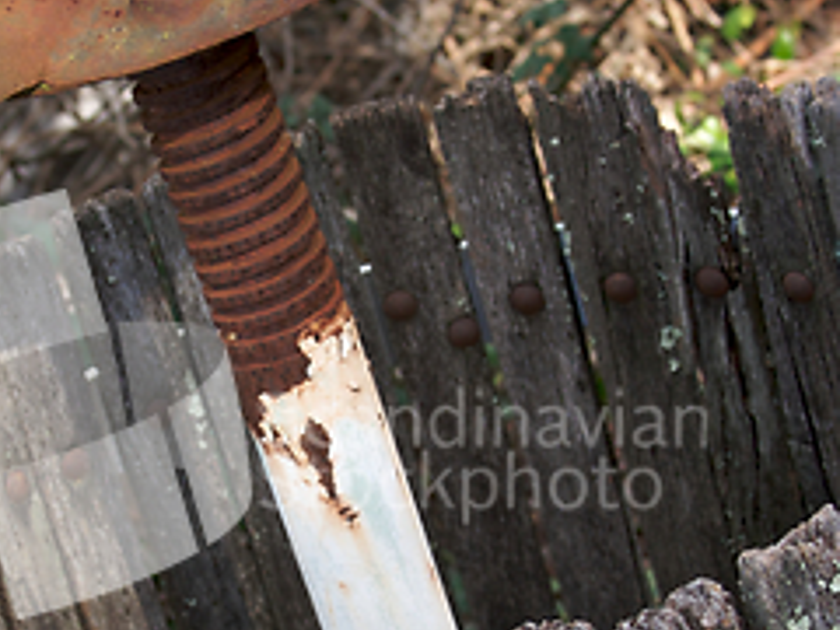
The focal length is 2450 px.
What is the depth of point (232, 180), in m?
1.12
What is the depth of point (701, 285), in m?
1.49
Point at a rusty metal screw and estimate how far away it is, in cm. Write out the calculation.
Position in the image: (243, 211)
Opposite edges: (197, 54), (292, 386)
Apparent size = √((292 − 197)² + (386 − 54)²) = 345 px
Actual size ≈ 16.0 cm
Depth = focal length × actual size / apparent size = 2450 × 16.0 / 345 = 113.6 cm
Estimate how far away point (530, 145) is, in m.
1.50
